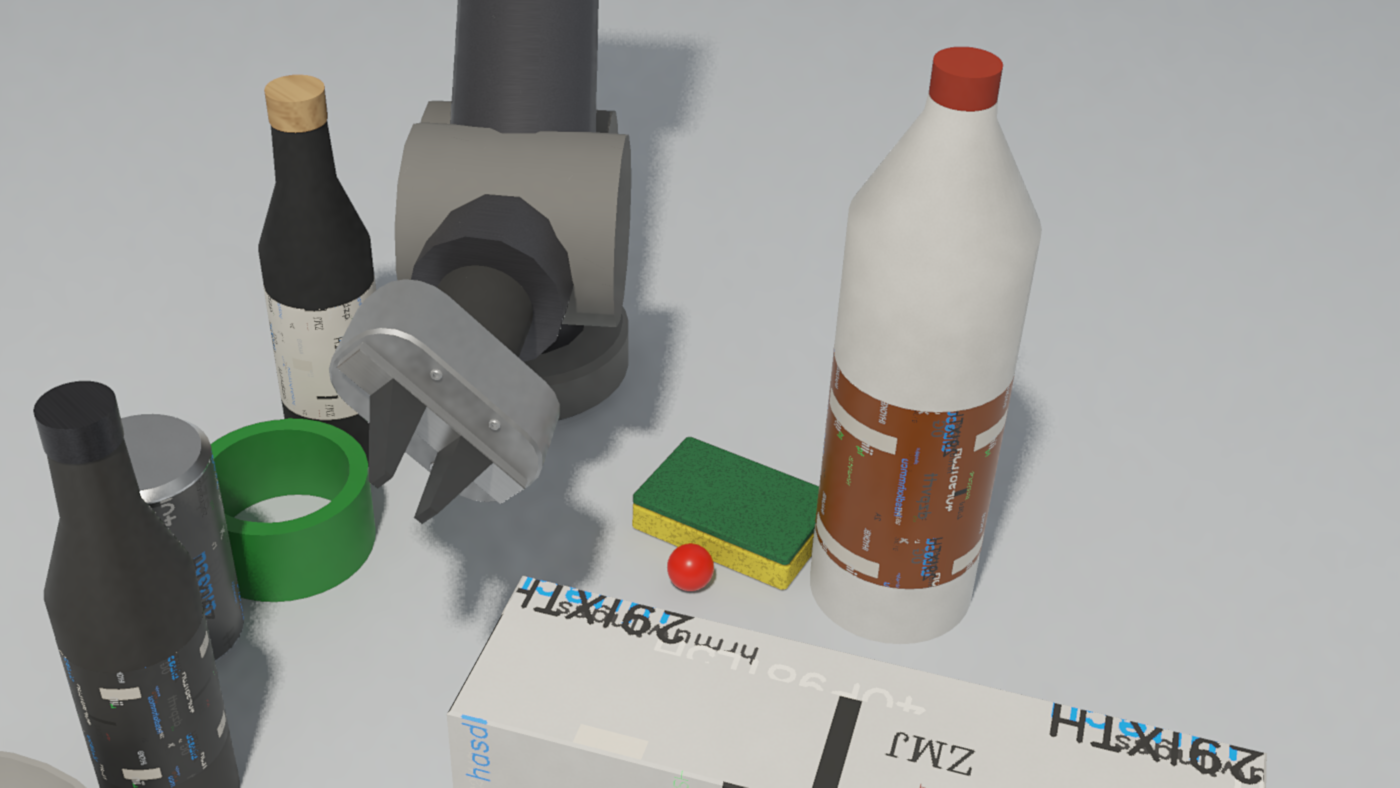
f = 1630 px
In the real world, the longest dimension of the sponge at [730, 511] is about 100 mm.
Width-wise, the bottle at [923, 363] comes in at 85 mm.
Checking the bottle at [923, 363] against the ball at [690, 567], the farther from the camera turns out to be the ball.
